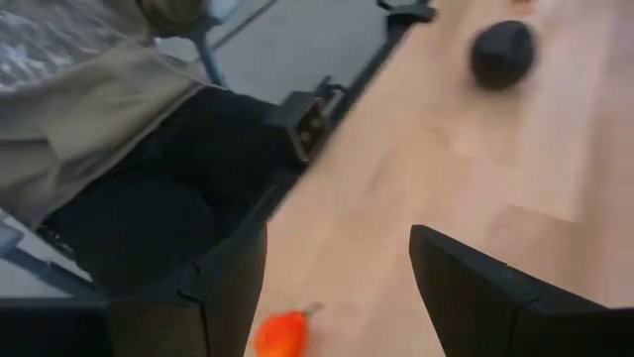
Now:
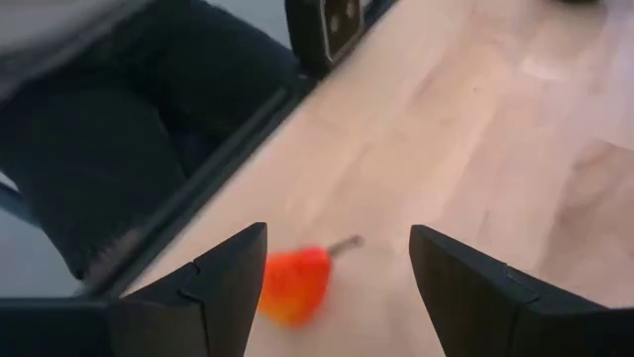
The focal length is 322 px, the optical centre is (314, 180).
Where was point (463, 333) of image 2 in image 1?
on the gripper
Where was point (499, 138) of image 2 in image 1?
[434, 209]
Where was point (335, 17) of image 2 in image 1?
[304, 132]
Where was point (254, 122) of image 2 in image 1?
[253, 212]
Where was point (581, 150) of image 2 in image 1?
[495, 213]
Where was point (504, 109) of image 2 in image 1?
[439, 185]
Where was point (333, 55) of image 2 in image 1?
[307, 155]
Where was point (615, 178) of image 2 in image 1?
[519, 234]
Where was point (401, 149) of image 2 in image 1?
[361, 224]
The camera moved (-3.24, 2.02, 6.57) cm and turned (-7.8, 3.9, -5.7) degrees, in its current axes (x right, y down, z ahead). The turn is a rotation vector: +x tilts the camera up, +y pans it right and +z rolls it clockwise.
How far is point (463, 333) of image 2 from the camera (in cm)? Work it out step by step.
Same point in image 1: it moves with the camera, so can't triangulate
Depth by eye: about 7.5 cm
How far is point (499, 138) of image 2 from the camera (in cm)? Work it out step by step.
Same point in image 1: (434, 209)
Lens distortion: small
Without the rotation = (434, 209) rotated by (7.8, -3.9, 5.7) degrees = (408, 175)
Disparity in x = 408 - 499 = -91 px
Pixels from centre = 408 - 314 = 94 px
Depth = (focal length * move right - pixels from centre * move ahead) / disparity = (322 * (-3.24) - 94 * 6.57) / (-91) = (-1043.28 - 617.58) / (-91) = -1660.86 / (-91) = 18.3 cm
